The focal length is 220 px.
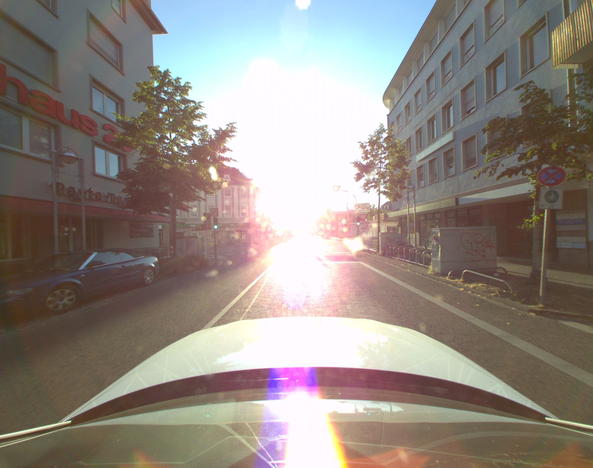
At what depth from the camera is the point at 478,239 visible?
7881 mm

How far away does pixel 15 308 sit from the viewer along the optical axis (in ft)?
14.3

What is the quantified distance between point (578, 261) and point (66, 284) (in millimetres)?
15516

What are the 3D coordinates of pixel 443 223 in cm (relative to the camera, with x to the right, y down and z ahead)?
(999, -67, 1552)

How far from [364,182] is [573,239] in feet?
33.9

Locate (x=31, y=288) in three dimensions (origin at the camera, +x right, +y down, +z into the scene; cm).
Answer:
(-549, 112, 453)

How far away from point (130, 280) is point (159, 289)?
35.4 inches

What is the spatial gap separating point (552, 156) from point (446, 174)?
36.8 feet

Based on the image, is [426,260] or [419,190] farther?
[419,190]

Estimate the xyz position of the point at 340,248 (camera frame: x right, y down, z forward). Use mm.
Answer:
(3967, 1579, 22235)

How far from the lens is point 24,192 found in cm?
801

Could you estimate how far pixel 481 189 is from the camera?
478 inches

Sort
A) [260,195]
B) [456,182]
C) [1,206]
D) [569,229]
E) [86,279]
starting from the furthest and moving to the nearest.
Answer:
[260,195]
[456,182]
[569,229]
[1,206]
[86,279]

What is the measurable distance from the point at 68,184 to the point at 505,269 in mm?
17160

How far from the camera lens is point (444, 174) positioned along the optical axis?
15.2 m

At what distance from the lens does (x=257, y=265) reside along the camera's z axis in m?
11.3

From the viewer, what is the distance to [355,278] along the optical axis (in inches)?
291

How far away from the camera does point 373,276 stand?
7.84 metres

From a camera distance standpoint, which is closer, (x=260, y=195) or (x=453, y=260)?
(x=453, y=260)

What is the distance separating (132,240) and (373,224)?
43.3m

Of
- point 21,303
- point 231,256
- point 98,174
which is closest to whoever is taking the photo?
point 21,303

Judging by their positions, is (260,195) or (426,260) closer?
(426,260)

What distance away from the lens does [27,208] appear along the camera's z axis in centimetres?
682
